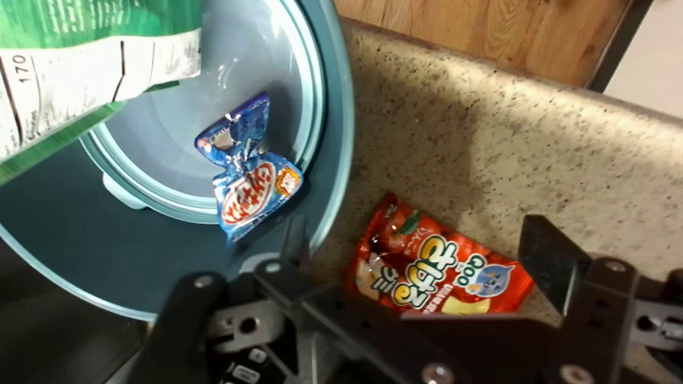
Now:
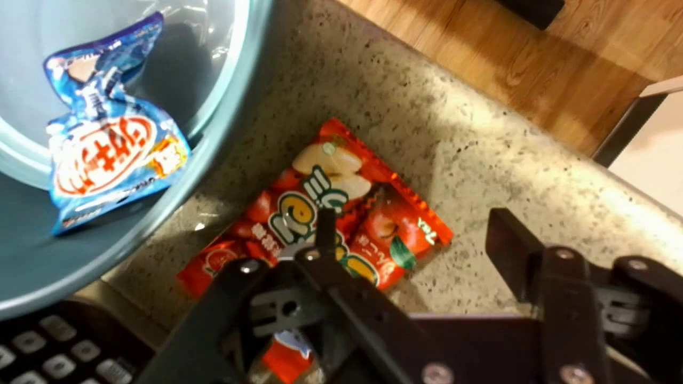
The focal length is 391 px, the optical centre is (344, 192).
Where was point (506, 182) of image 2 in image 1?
[508, 123]
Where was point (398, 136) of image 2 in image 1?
[419, 110]
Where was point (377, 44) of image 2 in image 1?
[386, 46]
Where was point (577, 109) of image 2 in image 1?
out of view
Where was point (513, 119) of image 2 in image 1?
[502, 74]
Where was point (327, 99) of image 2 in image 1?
[360, 97]
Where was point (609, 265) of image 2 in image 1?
[599, 162]
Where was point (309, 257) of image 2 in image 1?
on the gripper
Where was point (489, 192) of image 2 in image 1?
[497, 133]
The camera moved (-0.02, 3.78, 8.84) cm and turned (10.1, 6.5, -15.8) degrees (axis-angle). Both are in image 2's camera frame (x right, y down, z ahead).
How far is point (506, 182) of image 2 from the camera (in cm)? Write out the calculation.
In image 1: (508, 123)
Lens distortion: small
With the camera's turn undone = (508, 123) rotated by (-10.1, -6.5, 15.8) degrees = (460, 232)
Parallax in y = 232 − 182 = 50 px
Pixels from centre = 232 − 192 = 40 px
Depth = (focal length × move down − pixels from centre × move ahead) ÷ parallax = (391 × 3.78 − 40 × 8.84) ÷ 50 = (1477.98 − 353.6) ÷ 50 = 1124.38 ÷ 50 = 22.5 cm
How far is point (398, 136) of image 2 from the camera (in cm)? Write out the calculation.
In image 1: (419, 110)
Lens distortion: small
With the camera's turn undone = (419, 110) rotated by (-10.1, -6.5, 15.8) degrees = (383, 197)
Parallax in y = 197 − 136 = 61 px
Pixels from centre = 197 − 192 = 5 px
Depth = (focal length × move down − pixels from centre × move ahead) ÷ parallax = (391 × 3.78 − 5 × 8.84) ÷ 61 = (1477.98 − 44.2) ÷ 61 = 1433.78 ÷ 61 = 23.5 cm
